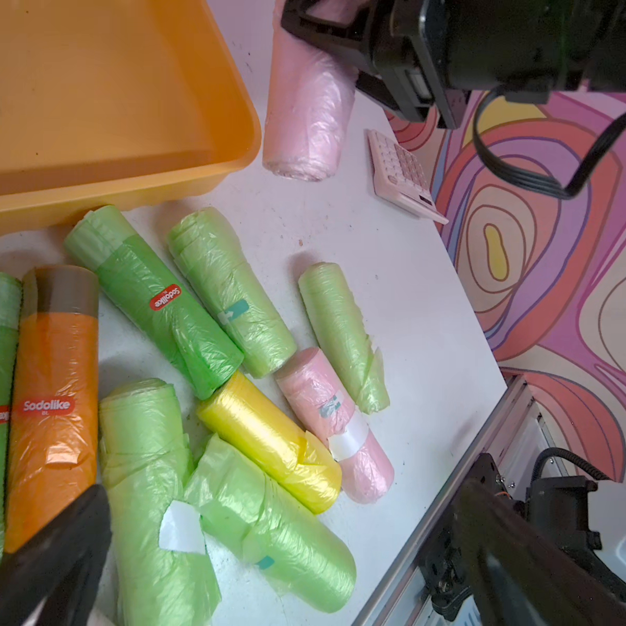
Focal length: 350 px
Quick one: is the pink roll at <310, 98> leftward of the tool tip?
Nope
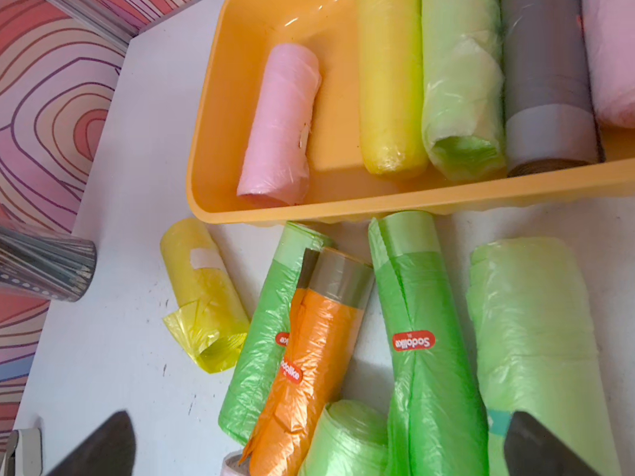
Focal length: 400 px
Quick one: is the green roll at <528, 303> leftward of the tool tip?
Nope
